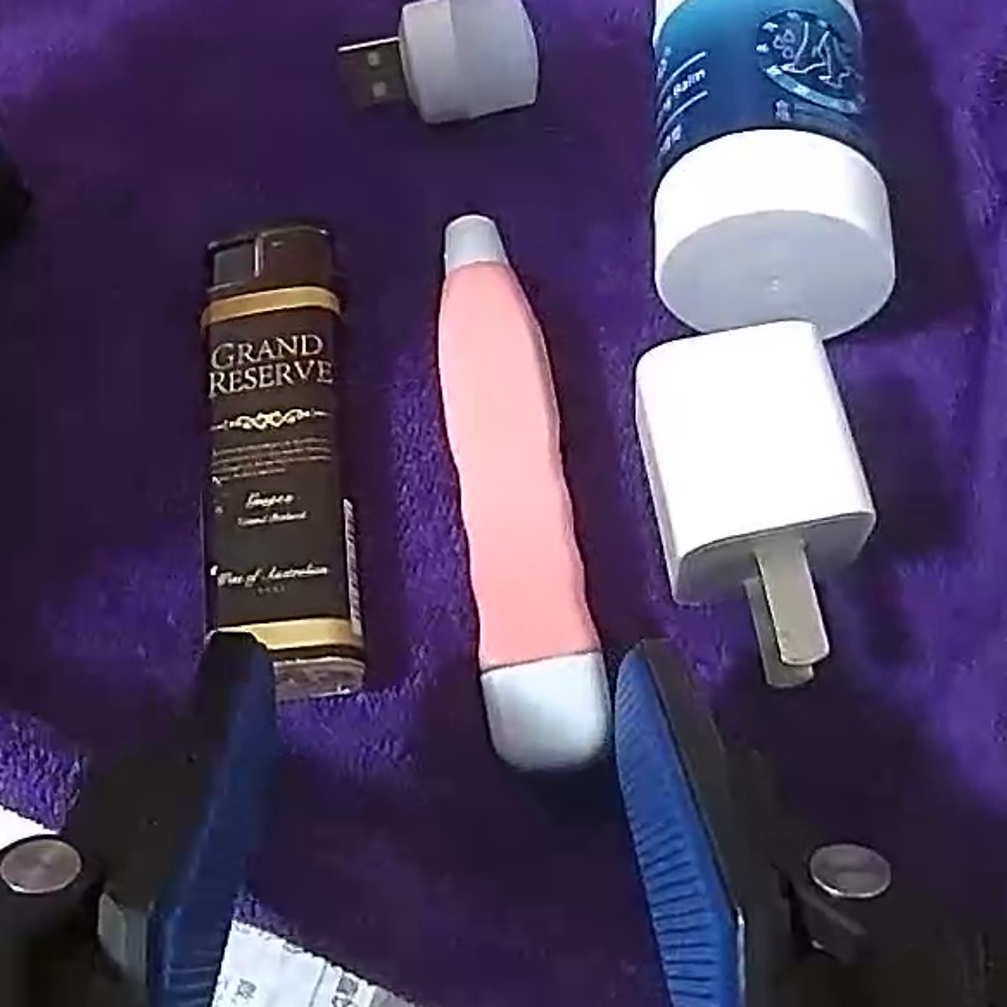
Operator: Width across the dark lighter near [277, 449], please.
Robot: 0.021 m.
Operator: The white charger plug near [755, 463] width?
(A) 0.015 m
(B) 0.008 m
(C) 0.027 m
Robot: (C)
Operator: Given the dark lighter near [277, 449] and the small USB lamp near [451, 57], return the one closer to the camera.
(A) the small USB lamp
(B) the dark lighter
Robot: (B)
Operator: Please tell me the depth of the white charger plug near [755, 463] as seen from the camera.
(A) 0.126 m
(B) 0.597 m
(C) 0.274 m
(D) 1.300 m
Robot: (A)
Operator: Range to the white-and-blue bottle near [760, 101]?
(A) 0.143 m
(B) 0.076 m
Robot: (A)
